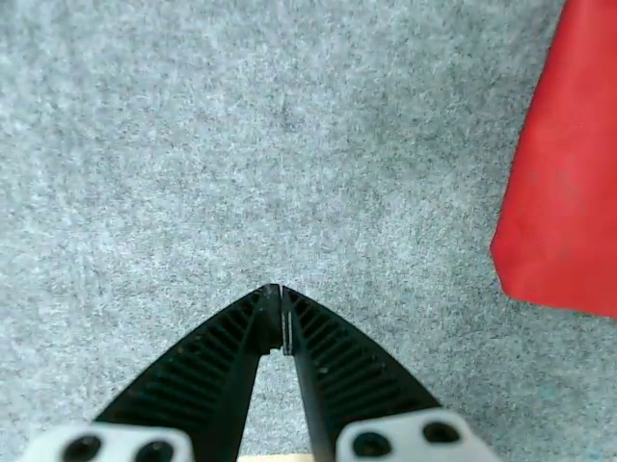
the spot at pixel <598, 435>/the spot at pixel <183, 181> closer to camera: the spot at pixel <183, 181>
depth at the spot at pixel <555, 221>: 15.0 centimetres
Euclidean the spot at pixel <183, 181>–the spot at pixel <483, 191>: 12.5 centimetres
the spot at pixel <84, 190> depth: 18.9 centimetres
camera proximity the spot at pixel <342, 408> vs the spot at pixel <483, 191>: the spot at pixel <342, 408>
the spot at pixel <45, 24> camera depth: 16.9 centimetres
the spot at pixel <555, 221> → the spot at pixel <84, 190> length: 18.4 centimetres
